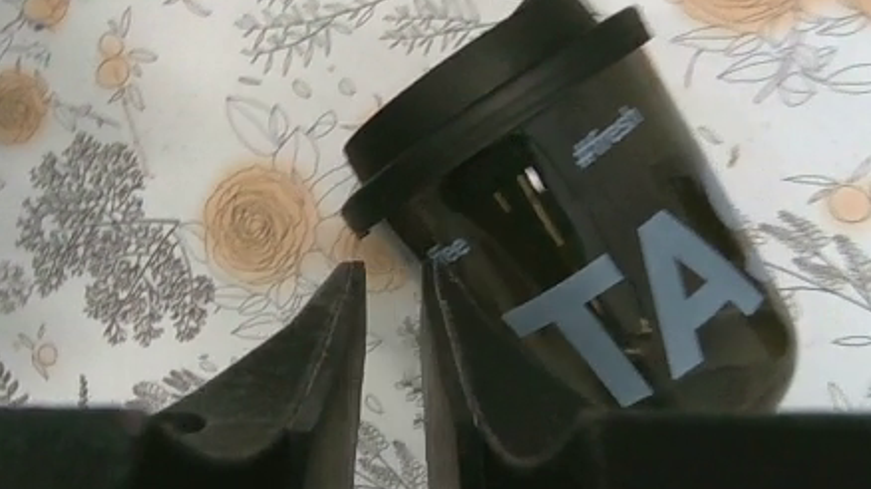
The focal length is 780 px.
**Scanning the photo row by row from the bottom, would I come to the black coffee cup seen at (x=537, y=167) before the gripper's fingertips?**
no

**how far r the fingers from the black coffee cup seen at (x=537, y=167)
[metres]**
0.037

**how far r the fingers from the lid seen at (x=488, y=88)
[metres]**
0.044

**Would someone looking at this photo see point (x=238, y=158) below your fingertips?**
no

